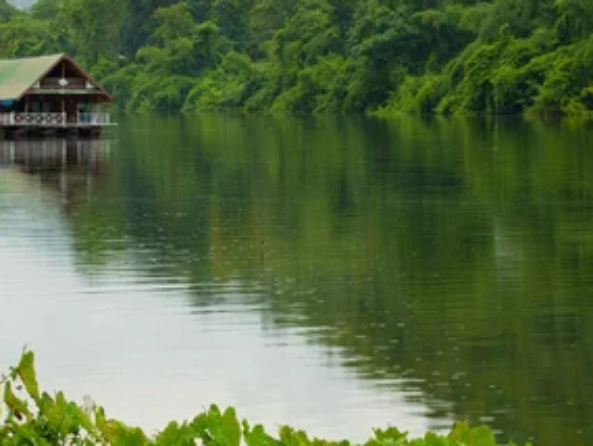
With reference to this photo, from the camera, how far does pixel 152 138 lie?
54.8 m

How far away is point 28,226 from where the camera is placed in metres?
22.9

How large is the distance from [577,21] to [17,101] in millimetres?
24992

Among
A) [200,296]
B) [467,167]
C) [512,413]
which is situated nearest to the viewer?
[512,413]

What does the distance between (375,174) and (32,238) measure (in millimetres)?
11867

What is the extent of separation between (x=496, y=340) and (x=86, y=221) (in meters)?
11.3

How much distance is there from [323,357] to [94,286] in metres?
4.60

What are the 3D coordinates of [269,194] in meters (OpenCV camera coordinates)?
(-0.44, -0.46, 27.34)

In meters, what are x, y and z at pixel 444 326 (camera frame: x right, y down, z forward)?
(1.20, 0.84, 13.54)

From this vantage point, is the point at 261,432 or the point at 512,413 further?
the point at 512,413

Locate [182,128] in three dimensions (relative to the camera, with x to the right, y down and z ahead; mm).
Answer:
(-4590, -3802, 66777)

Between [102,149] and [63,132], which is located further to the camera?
[63,132]

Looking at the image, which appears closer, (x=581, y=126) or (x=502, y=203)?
(x=502, y=203)

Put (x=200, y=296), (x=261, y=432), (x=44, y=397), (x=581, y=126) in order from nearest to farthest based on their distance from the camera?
(x=261, y=432)
(x=44, y=397)
(x=200, y=296)
(x=581, y=126)

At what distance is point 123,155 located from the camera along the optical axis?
43093mm

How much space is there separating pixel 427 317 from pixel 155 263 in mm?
4911

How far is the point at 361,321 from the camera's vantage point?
13.9 m

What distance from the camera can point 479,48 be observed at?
75702 mm

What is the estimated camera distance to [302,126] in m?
65.4

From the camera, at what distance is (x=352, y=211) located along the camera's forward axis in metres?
23.8

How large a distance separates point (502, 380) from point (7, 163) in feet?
98.0

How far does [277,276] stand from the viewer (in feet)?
55.2

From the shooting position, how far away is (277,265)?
17.7 metres
